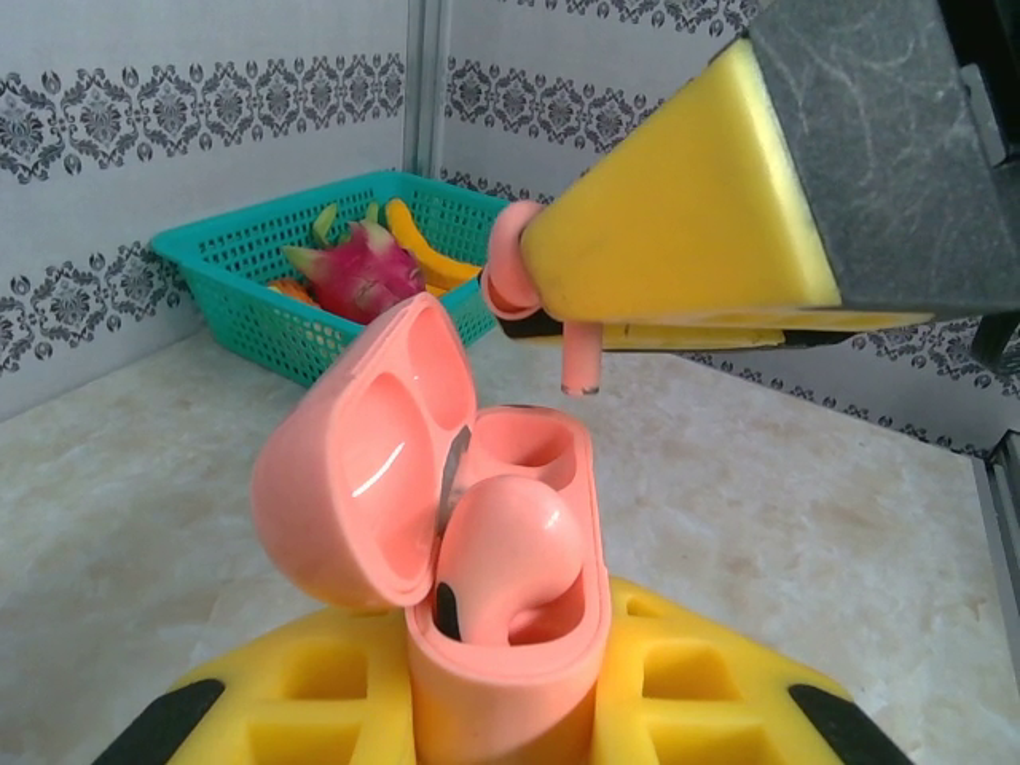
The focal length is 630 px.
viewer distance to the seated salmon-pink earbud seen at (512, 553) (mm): 60
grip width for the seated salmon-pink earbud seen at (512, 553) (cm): 1.4
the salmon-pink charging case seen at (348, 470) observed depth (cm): 5.8
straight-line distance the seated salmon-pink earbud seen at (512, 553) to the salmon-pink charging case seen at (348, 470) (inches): 0.7
